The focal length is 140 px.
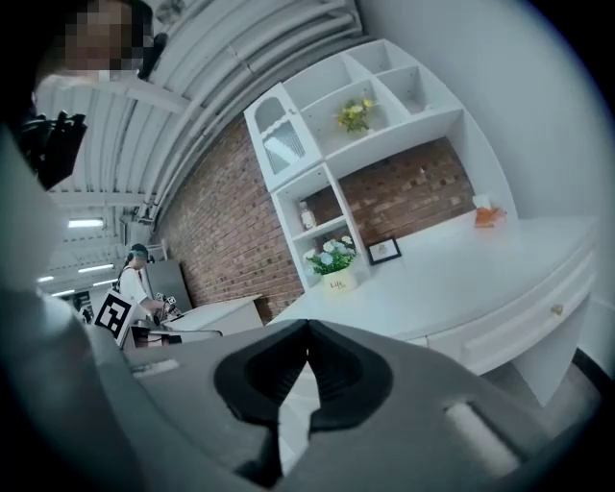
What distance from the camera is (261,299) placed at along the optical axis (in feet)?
3.843

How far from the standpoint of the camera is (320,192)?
34.42 inches

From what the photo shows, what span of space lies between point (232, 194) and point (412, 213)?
1413mm

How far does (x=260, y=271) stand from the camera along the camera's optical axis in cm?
114.6

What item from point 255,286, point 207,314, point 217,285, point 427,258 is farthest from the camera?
point 217,285

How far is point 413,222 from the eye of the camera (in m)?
0.704

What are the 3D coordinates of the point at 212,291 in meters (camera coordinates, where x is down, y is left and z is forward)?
(0.535, 1.120, 1.477)

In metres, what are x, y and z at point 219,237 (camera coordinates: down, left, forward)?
(-0.082, 0.893, 1.322)

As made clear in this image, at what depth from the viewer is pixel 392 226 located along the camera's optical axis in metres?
0.752

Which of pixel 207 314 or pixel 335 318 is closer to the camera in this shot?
pixel 335 318

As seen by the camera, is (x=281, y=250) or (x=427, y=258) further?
(x=281, y=250)

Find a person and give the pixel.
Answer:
[135,279]

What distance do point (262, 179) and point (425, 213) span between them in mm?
1140

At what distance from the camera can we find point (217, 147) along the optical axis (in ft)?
4.145

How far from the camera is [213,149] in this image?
1.293m

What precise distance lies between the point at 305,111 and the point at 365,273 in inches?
31.77

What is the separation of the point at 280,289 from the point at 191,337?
0.960 m

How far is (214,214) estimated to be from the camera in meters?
1.328
